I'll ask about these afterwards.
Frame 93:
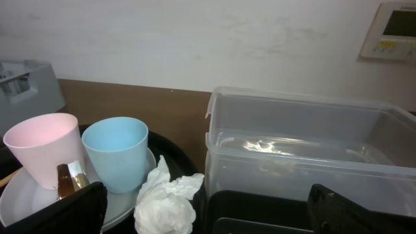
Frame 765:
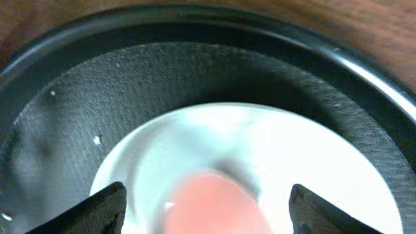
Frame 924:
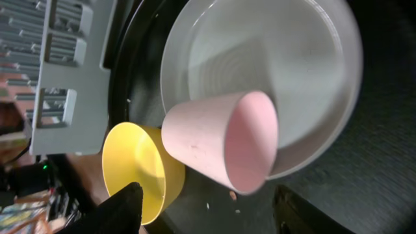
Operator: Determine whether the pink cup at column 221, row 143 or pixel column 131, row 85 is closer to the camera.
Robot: The pink cup at column 221, row 143.
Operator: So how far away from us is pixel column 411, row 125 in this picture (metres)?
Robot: Around 0.141 m.
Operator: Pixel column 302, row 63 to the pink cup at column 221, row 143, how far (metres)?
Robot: Around 0.104 m.
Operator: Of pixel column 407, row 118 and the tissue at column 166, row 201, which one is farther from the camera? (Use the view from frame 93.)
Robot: Pixel column 407, row 118.
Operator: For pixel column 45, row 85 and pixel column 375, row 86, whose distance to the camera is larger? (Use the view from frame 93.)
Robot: Pixel column 375, row 86.
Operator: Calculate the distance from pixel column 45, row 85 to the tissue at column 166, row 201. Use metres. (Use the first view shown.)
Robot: Around 0.403 m.
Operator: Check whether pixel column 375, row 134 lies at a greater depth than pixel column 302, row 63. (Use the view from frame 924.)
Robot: No.
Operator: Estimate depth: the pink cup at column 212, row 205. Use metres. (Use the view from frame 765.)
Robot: Around 0.145 m.
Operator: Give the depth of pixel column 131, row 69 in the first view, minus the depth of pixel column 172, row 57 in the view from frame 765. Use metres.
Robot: 0.494 m.
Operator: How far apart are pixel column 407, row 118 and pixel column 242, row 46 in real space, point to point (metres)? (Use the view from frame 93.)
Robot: Around 0.368 m.
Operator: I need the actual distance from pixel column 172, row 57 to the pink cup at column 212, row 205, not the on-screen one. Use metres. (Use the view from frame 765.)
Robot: Around 0.101 m.
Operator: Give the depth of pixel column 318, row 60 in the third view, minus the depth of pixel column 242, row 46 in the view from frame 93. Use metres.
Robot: -0.387 m.
